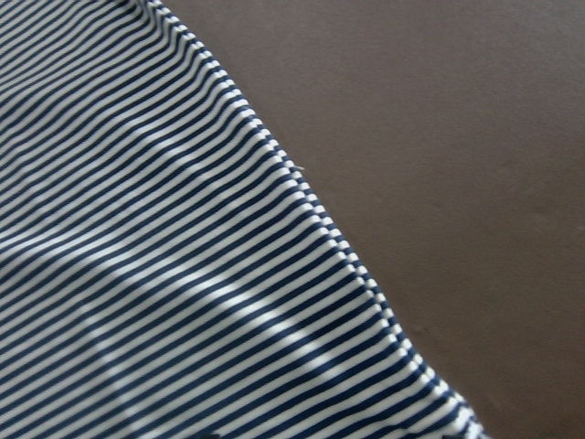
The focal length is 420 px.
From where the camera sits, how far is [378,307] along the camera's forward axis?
17.2 cm

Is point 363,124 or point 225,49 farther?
point 225,49

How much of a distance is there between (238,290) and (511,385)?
114 mm

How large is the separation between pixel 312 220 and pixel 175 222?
6.6cm

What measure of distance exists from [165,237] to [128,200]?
0.028 metres

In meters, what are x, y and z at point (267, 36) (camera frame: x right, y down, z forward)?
(-0.013, -0.089, 0.208)

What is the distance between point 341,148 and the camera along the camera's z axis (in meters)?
0.190

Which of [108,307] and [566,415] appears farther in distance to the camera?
[108,307]

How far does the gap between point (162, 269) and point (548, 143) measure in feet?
0.575

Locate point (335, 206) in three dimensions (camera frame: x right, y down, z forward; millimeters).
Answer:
(19, -5, 185)

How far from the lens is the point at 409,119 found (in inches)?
7.33

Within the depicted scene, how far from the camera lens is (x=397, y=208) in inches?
7.09

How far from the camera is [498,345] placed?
0.535ft

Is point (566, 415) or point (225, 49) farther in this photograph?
point (225, 49)

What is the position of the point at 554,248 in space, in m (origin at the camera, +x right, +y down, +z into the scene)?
(0.102, 0.012, 0.166)

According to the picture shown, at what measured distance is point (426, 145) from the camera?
0.599ft

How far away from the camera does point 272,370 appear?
17.4 cm

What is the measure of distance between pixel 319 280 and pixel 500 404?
8.3 cm

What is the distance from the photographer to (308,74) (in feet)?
0.655

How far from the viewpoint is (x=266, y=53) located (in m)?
0.206

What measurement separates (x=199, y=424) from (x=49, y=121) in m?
0.173
